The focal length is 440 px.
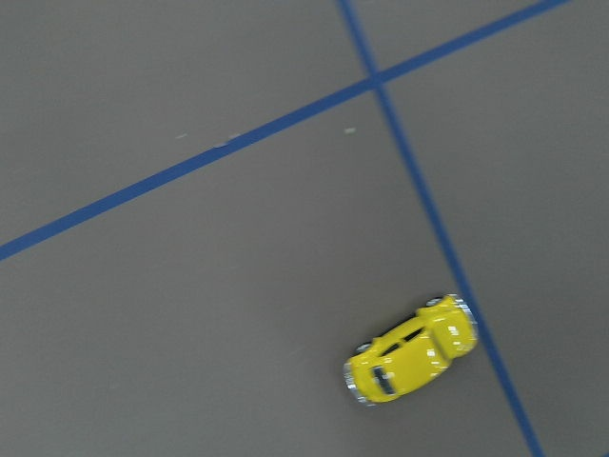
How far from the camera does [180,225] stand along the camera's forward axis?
1.168 ft

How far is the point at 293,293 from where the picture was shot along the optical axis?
368 millimetres

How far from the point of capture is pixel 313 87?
365 millimetres

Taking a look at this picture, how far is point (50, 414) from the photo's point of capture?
0.350m

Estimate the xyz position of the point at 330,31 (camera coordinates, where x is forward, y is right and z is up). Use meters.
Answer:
(0.365, 0.022, 0.164)

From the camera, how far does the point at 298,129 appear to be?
1.196 ft

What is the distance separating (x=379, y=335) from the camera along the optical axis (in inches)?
14.76

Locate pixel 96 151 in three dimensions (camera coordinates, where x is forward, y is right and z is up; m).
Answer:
(0.347, -0.164, 0.062)

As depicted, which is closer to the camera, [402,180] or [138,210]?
[138,210]

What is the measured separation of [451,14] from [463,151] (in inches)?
4.61

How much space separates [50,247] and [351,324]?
249 mm

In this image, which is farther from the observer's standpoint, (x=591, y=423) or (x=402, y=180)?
(x=591, y=423)

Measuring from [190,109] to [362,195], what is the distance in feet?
0.512

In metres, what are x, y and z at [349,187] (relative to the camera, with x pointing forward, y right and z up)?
(0.371, 0.038, 0.036)

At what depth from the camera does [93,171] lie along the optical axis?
0.348 meters

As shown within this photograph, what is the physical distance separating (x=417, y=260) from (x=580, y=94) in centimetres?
21.0

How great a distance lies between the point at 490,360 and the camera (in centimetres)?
39.0

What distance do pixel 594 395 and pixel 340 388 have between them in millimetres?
237

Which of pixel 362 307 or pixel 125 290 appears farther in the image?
pixel 362 307

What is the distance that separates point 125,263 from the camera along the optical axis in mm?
352

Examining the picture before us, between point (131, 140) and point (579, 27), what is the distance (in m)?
0.398
